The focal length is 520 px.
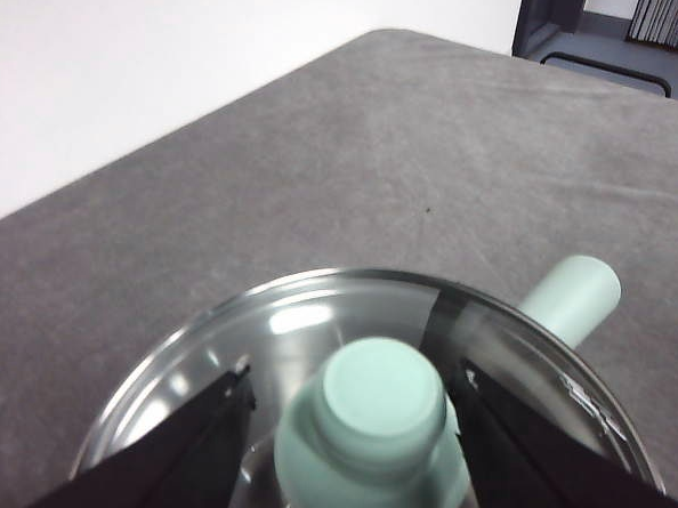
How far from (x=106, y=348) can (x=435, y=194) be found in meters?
0.302

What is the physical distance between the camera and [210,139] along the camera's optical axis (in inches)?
21.71

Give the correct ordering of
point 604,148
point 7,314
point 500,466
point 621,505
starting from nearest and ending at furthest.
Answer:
point 621,505 → point 500,466 → point 7,314 → point 604,148

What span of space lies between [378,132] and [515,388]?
1.425 feet

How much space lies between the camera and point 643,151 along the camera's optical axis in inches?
21.23

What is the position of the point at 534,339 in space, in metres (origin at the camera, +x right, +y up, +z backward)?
(0.065, -0.029, -0.172)

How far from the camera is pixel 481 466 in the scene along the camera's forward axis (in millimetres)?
102

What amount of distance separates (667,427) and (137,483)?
334 millimetres

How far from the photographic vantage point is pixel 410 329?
194 millimetres

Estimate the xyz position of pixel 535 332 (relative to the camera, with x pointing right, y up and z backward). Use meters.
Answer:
(0.066, -0.026, -0.172)

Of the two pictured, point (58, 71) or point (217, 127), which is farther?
point (217, 127)

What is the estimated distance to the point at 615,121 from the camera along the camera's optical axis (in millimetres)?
585

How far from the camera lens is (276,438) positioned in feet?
0.425

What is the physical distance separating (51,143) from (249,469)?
1.328ft

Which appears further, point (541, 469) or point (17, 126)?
point (17, 126)

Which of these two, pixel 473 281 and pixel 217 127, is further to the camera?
pixel 217 127

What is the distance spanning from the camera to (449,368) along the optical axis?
0.183 m

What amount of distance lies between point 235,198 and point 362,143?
0.507ft

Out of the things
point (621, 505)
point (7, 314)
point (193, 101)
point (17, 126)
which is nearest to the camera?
point (621, 505)

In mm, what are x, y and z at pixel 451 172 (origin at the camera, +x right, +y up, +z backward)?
(111, 80, -510)

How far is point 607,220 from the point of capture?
453mm

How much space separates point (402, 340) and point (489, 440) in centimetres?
9.8

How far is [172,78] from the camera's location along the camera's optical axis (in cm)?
54.4
